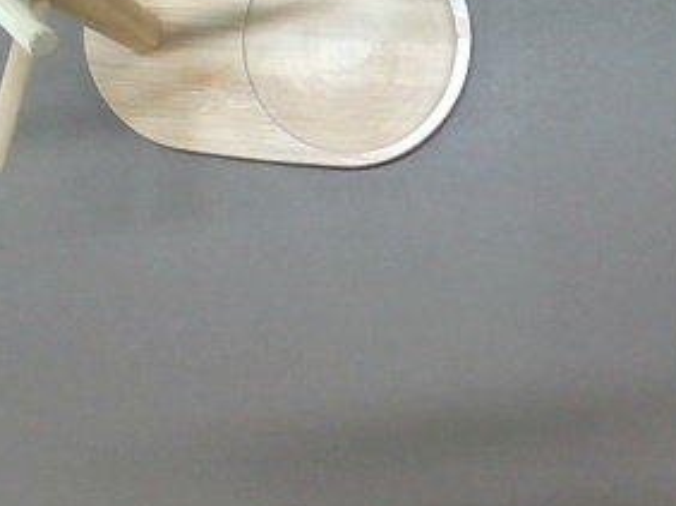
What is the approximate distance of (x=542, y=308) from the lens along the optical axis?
0.53 meters

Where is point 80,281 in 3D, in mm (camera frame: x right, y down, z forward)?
(-154, 19, 571)

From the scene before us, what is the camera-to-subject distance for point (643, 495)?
0.53 m

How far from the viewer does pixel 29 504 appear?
1.908 ft

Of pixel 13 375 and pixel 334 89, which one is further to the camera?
pixel 13 375

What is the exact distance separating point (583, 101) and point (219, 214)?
219mm

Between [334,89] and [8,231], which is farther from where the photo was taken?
[8,231]

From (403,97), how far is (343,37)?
0.05m

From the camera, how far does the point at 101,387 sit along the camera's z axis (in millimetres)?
572

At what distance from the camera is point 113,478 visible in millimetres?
574

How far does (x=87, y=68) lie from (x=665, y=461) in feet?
1.34

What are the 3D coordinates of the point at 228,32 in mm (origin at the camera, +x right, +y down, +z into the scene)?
(-60, -122, 543)

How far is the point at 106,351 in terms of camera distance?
0.57 meters

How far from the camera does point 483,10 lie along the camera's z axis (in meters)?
0.53

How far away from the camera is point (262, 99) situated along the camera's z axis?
1.785 feet

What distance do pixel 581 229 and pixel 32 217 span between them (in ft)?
1.06

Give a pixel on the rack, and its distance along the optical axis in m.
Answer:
(334, 44), 0.536 m
